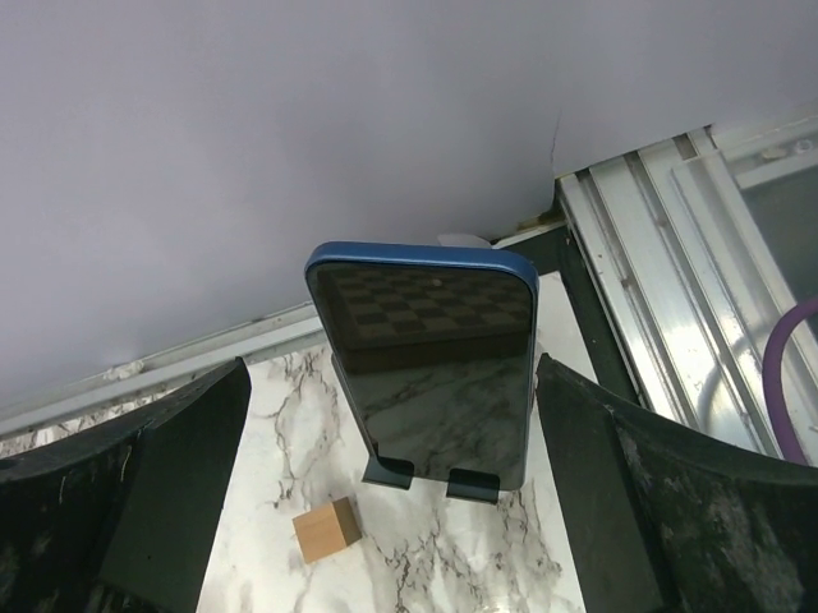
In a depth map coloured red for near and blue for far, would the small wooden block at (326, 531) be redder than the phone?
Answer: No.
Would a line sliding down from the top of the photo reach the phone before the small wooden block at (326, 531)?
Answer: Yes.
